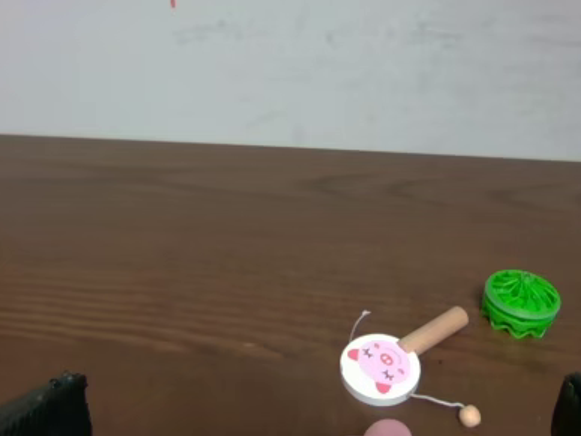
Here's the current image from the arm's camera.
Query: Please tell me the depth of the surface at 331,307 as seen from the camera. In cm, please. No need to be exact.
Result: I'd estimate 36 centimetres.
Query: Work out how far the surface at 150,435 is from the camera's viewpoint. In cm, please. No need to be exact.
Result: I'd say 27 centimetres.
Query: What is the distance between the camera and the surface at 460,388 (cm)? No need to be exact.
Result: The depth is 29 centimetres.
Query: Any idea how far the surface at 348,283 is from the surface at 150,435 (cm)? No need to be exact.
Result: 18 centimetres
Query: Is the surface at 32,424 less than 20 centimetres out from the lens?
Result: yes
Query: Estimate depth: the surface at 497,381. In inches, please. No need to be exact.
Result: It's roughly 12 inches from the lens.
